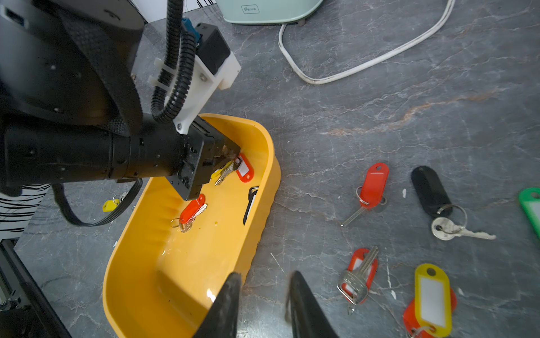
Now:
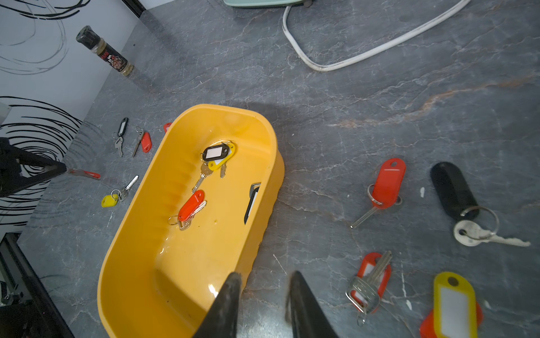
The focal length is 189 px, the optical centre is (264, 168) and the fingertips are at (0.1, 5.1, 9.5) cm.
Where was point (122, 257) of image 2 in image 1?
[125, 260]
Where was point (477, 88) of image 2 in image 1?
[450, 101]
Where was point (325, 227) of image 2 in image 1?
[318, 226]
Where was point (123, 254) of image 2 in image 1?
[126, 257]
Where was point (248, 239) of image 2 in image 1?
[247, 239]
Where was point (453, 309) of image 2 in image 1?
[431, 297]
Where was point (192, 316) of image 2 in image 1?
[193, 314]
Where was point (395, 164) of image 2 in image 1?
[380, 168]
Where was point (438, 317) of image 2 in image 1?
[419, 304]
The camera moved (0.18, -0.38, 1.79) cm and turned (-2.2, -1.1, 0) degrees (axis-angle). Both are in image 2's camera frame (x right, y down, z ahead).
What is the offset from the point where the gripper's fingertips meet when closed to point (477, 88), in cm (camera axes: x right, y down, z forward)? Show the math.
Same point in image 1: (450, 101)
Lens distortion: small
Without the rotation = (450, 101) rotated by (2.2, 1.1, 0) degrees = (460, 91)
Parallax in x = 460 - 477 = -17 px
Pixels from centre = 460 - 264 = 196 px
Depth = (focal length × move right - pixels from centre × move ahead) / parallax = (189 × 0.18 - 196 × 1.79) / (-17) = (34.02 - 350.84) / (-17) = -316.82 / (-17) = 18.6 cm
Right of the camera ≈ 21.0 cm
Down from the camera ≈ -7.3 cm
From the fingertips = (right, down, depth) - fingertips = (21.0, -7.3, 18.6) - (0.1, 5.1, 9.5) = (20.9, -12.4, 9.1) cm
Between the fingers? no
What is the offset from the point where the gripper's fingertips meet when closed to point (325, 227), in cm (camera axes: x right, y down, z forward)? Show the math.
Same point in image 1: (318, 226)
Lens distortion: small
Without the rotation = (318, 226) rotated by (2.2, 1.1, 0) degrees = (321, 218)
Parallax in y = 218 - 227 = -9 px, too small to triangulate
Depth by eye ≈ 19.7 cm
Right of the camera ≈ 6.3 cm
Down from the camera ≈ 5.7 cm
From the fingertips = (right, down, depth) - fingertips = (6.3, 5.7, 19.7) - (0.1, 5.1, 9.5) = (6.2, 0.6, 10.2) cm
Between the fingers? no
